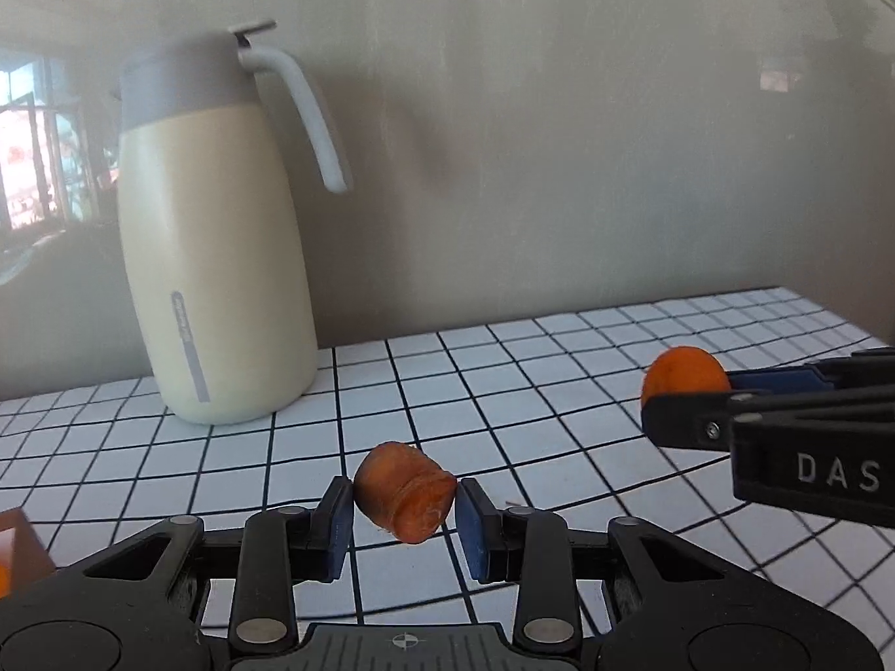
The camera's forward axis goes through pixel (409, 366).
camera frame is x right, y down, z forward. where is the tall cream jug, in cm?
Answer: (-12.0, -8.0, 28.9)
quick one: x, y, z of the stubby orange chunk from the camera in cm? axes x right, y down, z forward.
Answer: (0.0, 3.7, 14.0)
